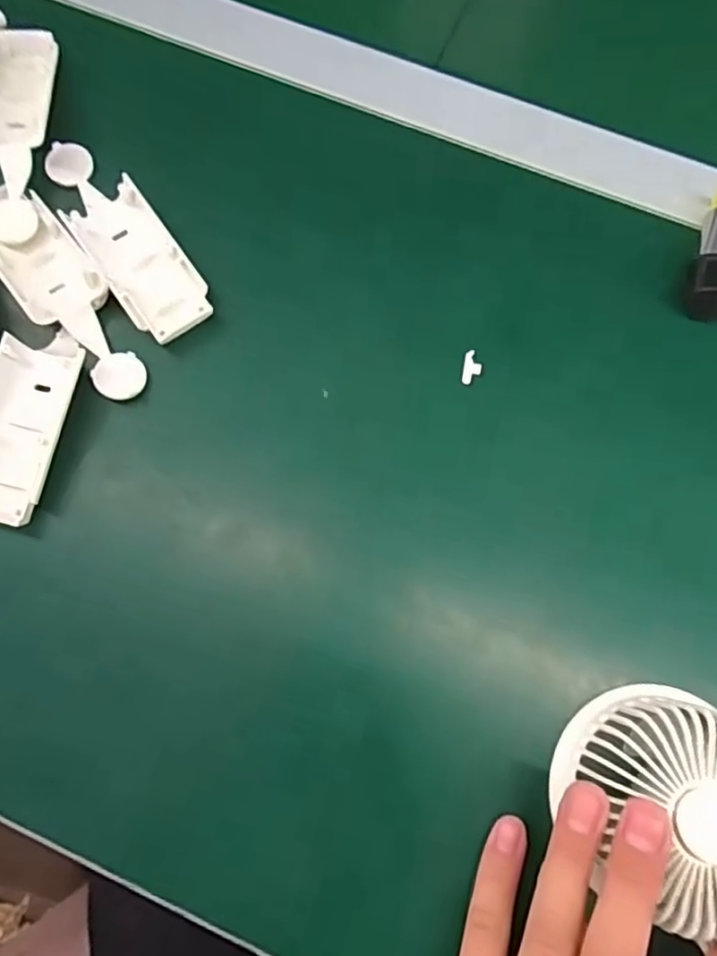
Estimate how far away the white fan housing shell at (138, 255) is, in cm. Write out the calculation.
Edge pixels: (54, 142), (189, 331)
True span ≈ 11.8 cm
Span in pixels = √((189 - 54)² + (331 - 142)²) = 232 px
Focal length ≈ 640 px
Distance = focal length × true span / span in pixels = 640 × 11.8 / 232 = 32.6 cm
